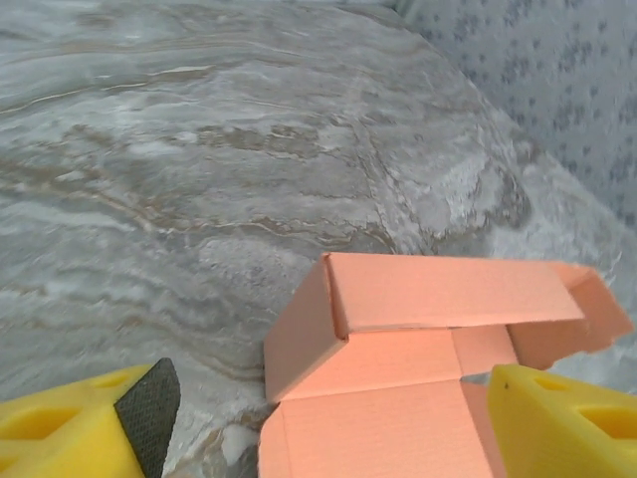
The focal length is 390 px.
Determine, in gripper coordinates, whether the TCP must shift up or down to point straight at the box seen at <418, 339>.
down
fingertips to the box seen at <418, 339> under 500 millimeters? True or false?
true
